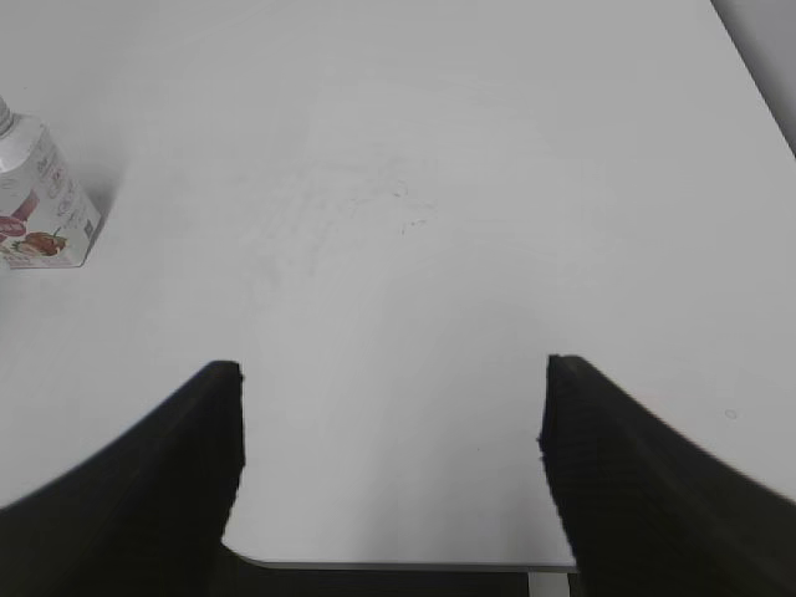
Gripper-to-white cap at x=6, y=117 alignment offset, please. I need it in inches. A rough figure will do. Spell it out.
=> left: nine inches and up: zero inches
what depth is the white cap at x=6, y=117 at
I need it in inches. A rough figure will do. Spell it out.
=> fifteen inches
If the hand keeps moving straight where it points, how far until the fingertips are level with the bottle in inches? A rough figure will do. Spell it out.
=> twelve inches
